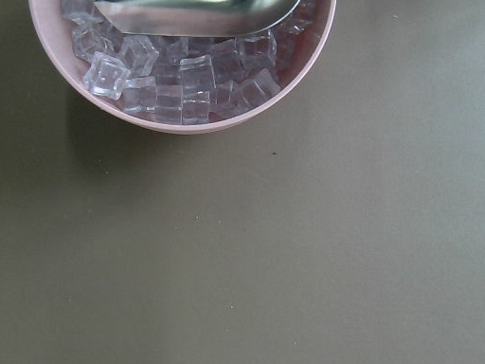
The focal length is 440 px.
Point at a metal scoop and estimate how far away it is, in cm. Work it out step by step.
Location: (151, 9)
Edges: (99, 9), (292, 9)
Size in pixels = 292 - 99 = 193 px
Physical size: about 12.9 cm
Depth = focal length * physical size / size in pixels = 440 * 12.9 / 193 = 29.4 cm
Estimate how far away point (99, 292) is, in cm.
35.4
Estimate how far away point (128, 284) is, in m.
0.355
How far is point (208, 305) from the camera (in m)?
0.356
